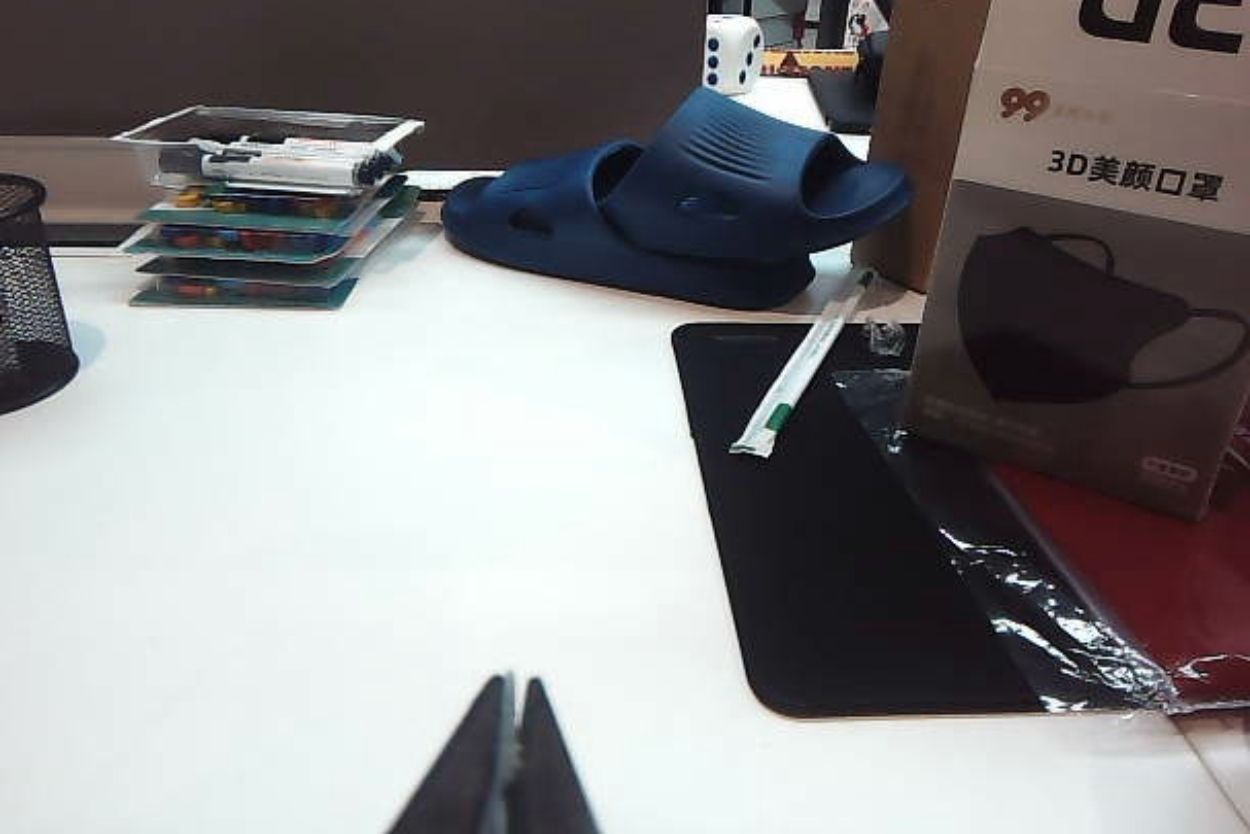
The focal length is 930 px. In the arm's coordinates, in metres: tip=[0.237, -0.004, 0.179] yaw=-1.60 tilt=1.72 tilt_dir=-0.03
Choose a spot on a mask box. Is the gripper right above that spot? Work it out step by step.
Mask box: pixel (1104, 174)
Going straight down, the gripper lands: below the picture
Error right in the picture ≈ 0.189 m
Error up in the picture ≈ 0.277 m
Picture right, in the arm's axes = (cos(yaw), sin(yaw)) = (cos(-1.60), sin(-1.60)) = (-0.029, -1.000)
Picture up, in the arm's axes = (-sin(yaw), cos(yaw)) = (1.000, -0.029)
Move = error right × picture right + error up × picture up = 0.189 × (-0.029, -1.000) + 0.277 × (1.000, -0.029) = (0.272, -0.197) m
New position = tip + move = (0.237, -0.004) + (0.272, -0.197) = (0.509, -0.201) m
Length of the move = √(0.272² + (-0.197)²) = 0.336 m
Lined up (within 0.02 m)? 0.336 ≥ 0.02, so no
